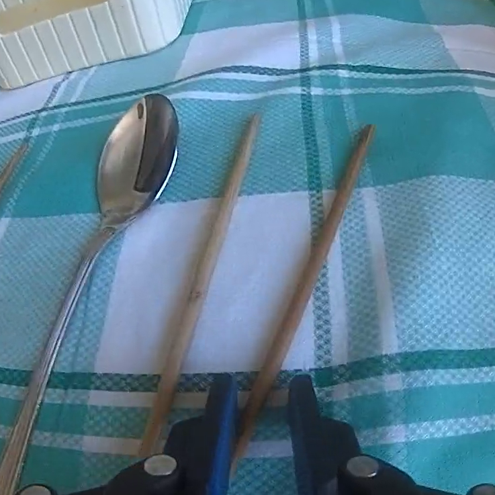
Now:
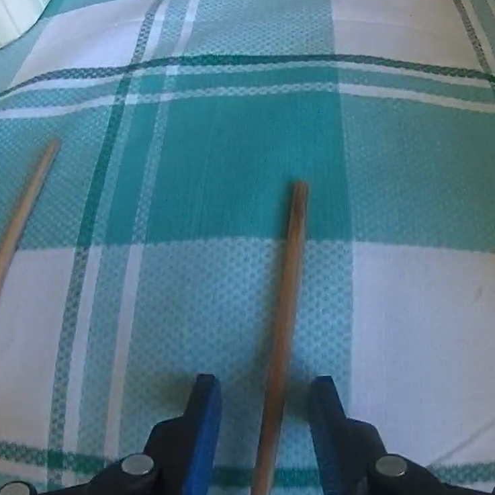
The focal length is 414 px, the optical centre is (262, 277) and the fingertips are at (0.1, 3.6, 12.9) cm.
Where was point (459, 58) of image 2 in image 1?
out of view
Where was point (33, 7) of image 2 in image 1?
[177, 23]
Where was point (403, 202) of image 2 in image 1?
out of view
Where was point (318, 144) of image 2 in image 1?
[476, 124]
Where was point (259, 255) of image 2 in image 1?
[470, 187]
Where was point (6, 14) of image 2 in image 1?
[157, 22]
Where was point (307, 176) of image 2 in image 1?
[479, 143]
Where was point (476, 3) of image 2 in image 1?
out of view
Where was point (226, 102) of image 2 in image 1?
[398, 97]
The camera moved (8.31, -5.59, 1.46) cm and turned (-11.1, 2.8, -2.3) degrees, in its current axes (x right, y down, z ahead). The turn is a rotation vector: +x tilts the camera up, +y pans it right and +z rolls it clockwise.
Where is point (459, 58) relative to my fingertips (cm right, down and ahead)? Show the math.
Match in image 1: out of view, so can't triangulate
Depth by eye ≈ 16.9 cm
Right of the camera ≈ 9.9 cm
Down from the camera ≈ -10.9 cm
Offset = (right, down, depth) - fingertips = (9.9, -10.9, 16.9) - (0.1, 3.6, 12.9) = (9.8, -14.5, 4.0) cm
Between the fingers? no
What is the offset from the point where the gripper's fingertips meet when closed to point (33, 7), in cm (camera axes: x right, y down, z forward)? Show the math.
Match in image 1: (177, 23)
Lens distortion: too large to triangulate
Depth by eye ≈ 19.3 cm
Right of the camera ≈ -14.7 cm
Down from the camera ≈ -17.4 cm
Offset = (right, down, depth) - fingertips = (-14.7, -17.4, 19.3) - (0.1, 3.6, 12.9) = (-14.8, -21.0, 6.4) cm
Between the fingers? no
